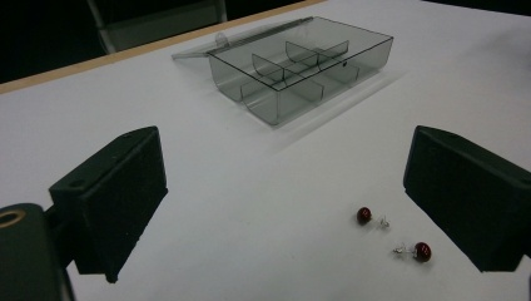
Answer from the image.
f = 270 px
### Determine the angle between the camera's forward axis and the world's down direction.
49 deg.

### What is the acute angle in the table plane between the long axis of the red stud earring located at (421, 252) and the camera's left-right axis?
32 deg.

